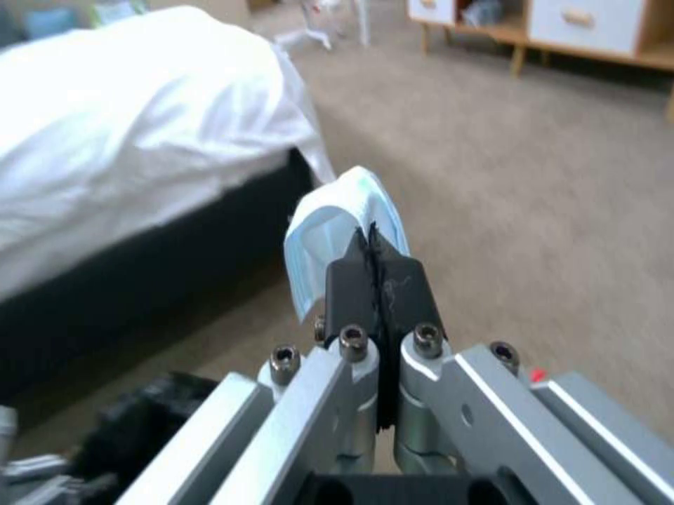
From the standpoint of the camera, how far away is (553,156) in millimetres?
1269

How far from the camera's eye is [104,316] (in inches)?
29.90

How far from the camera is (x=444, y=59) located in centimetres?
228.5

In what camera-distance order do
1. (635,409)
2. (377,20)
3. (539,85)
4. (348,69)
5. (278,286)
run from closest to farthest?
(635,409) < (278,286) < (539,85) < (348,69) < (377,20)

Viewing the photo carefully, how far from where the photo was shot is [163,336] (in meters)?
1.04

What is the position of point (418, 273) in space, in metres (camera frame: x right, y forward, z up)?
(0.028, 0.119, -0.005)

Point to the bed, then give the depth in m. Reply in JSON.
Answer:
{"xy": [126, 125], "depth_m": 0.678}

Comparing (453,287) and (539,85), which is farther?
(539,85)

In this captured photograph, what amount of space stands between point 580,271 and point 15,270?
4.239ft

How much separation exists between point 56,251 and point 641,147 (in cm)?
173.9

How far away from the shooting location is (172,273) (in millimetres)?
802

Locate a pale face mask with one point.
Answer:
(330,218)

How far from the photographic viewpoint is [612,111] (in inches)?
55.27

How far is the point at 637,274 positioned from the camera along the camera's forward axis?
33.68 inches

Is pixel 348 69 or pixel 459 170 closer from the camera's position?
pixel 459 170

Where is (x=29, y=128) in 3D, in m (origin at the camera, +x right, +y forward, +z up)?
(-0.572, 0.632, 0.175)

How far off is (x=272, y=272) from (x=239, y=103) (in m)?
0.48

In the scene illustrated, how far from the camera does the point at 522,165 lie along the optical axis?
4.186ft

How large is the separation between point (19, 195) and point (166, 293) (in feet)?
0.98
